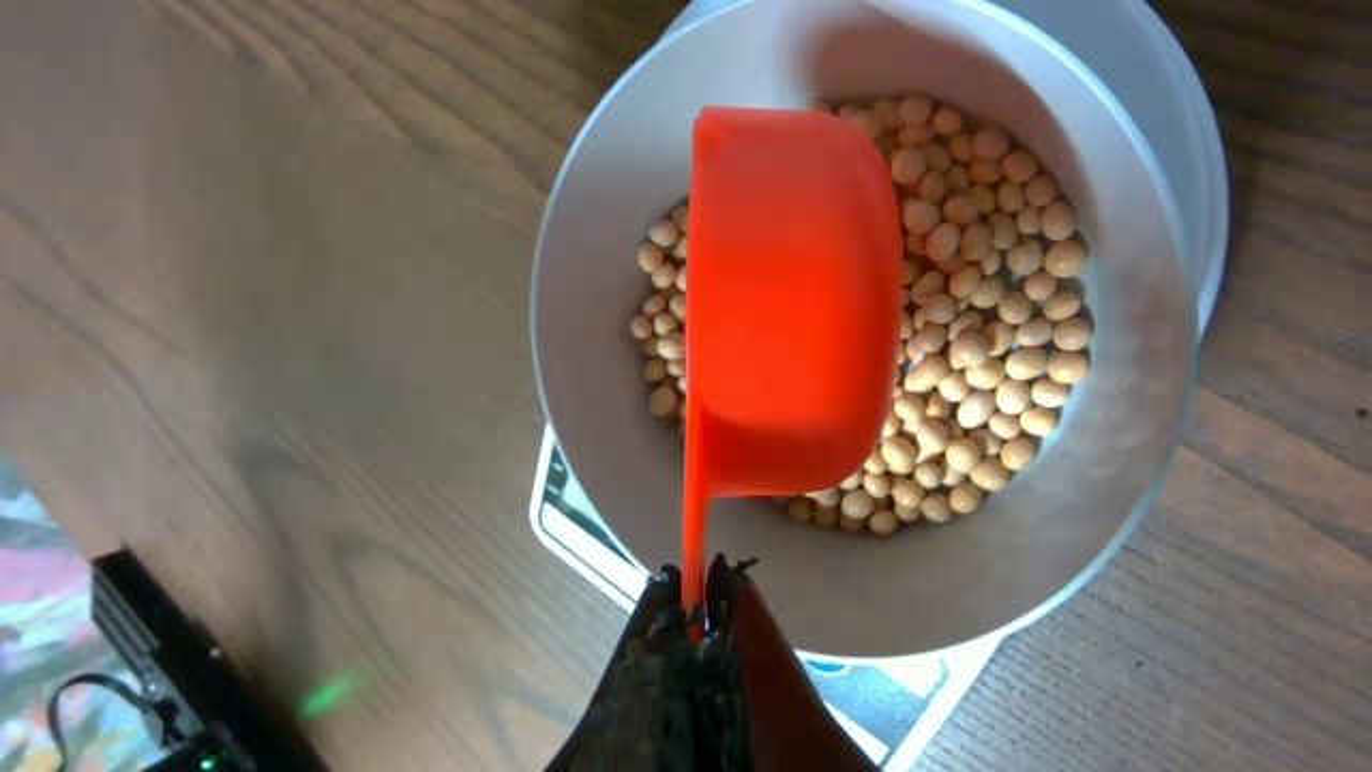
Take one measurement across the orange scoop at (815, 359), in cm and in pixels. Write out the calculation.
True size ~ 2.8 cm
Opposite edges: (688, 357), (896, 361)
Size in the image = sqrt((896 - 688)**2 + (361 - 357)**2) = 208 px
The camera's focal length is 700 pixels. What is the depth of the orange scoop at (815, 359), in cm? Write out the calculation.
Depth = focal length * true size / size in the image = 700 * 2.8 / 208 = 9.4 cm
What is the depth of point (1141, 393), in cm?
10.7
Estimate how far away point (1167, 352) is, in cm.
9.9
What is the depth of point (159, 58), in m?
0.376
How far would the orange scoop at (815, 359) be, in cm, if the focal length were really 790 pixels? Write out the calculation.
Depth = focal length * true size / size in the image = 790 * 2.8 / 208 = 10.6 cm
